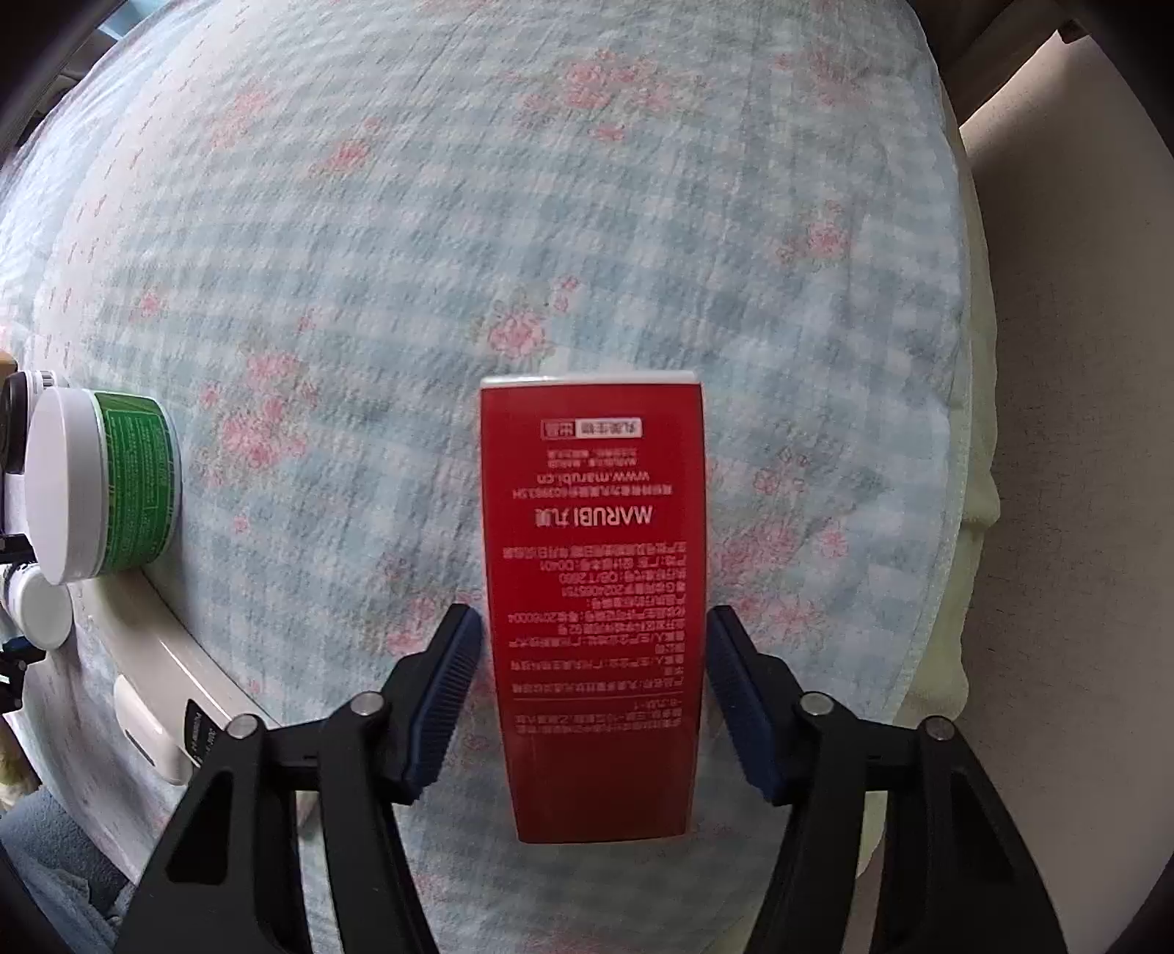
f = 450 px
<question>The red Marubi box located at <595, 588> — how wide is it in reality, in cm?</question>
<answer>4.1 cm</answer>
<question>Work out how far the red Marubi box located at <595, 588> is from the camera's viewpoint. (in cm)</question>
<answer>8.0 cm</answer>
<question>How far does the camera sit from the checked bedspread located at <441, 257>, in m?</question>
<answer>0.111 m</answer>
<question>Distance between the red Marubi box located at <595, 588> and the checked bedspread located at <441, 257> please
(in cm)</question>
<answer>10.0 cm</answer>
